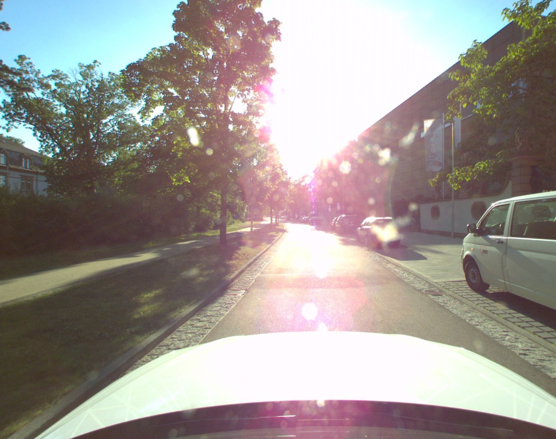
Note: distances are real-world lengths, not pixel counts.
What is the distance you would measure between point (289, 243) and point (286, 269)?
8.20m

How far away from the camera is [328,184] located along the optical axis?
165 feet

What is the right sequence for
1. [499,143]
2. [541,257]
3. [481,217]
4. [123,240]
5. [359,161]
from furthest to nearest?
[359,161] → [499,143] → [123,240] → [481,217] → [541,257]

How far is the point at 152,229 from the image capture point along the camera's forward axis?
17.0 meters

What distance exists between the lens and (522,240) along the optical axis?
435 cm

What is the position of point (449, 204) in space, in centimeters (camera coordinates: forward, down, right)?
(1856, -99, 1125)

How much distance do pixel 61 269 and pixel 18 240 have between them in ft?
11.1

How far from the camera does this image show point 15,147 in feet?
200

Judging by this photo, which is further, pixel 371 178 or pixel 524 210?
pixel 371 178

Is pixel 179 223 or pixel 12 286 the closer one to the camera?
pixel 12 286

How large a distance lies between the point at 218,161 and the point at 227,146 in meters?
1.15

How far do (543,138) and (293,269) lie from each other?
16.8 metres

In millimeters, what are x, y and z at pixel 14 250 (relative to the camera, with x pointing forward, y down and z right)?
(9810, 902, -7577)

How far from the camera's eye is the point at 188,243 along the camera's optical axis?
15.7m

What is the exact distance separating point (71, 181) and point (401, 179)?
41992 millimetres

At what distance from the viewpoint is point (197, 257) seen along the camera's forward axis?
1065cm

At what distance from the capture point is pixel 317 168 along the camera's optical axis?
77.6 m

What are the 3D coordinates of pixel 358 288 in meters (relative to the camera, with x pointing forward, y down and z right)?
(6.48, 1.49, 1.80)

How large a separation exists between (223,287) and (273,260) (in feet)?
14.1

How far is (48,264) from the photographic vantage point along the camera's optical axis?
29.7ft

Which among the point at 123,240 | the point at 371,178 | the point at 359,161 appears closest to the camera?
the point at 123,240

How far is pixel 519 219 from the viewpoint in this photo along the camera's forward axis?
4.56 m

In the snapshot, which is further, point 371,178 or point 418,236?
point 371,178
